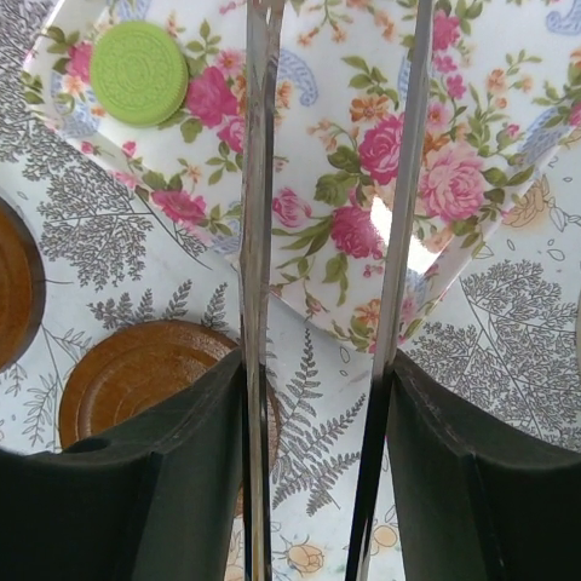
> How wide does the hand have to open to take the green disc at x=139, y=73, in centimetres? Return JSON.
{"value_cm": 4.4}
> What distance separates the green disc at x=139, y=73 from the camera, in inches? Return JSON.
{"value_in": 8.3}
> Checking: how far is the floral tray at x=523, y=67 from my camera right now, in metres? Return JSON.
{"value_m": 0.211}
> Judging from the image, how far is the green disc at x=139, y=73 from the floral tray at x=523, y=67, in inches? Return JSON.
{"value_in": 6.8}
